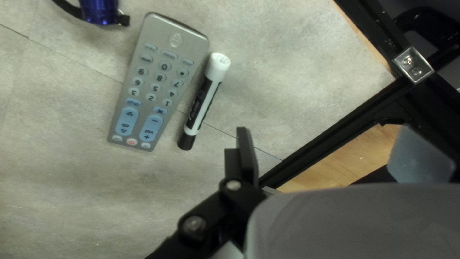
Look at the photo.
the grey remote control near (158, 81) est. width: 4.8 cm.
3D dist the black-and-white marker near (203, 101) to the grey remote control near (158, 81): 4.8 cm.
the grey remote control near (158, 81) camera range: 21.3 cm.
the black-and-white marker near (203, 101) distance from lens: 24.3 cm.
